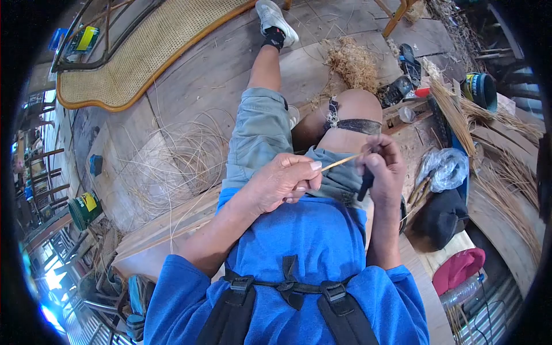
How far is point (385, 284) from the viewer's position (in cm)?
21.6

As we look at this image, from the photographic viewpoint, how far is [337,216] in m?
0.298

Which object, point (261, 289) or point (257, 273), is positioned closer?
point (261, 289)

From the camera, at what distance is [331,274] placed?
216mm

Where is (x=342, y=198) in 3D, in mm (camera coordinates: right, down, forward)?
(123, 42, 343)

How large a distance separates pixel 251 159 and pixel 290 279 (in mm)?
260

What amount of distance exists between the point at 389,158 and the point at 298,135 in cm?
29.0

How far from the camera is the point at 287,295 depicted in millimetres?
191

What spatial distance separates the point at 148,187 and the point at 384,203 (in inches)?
43.41

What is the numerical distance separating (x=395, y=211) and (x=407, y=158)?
12.38 inches

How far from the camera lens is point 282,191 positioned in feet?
0.751

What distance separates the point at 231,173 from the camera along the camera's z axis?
1.327ft

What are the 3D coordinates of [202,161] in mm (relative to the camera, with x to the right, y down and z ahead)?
(-364, -76, 755)

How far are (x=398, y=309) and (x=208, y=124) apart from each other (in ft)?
2.815

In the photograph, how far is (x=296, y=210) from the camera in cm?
28.5

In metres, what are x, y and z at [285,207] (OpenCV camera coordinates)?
(0.007, 0.048, 0.288)

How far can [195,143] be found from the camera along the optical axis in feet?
2.400

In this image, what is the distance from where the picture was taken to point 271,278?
0.219 m

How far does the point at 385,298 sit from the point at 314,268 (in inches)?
5.15

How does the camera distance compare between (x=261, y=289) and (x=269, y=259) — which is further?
(x=269, y=259)
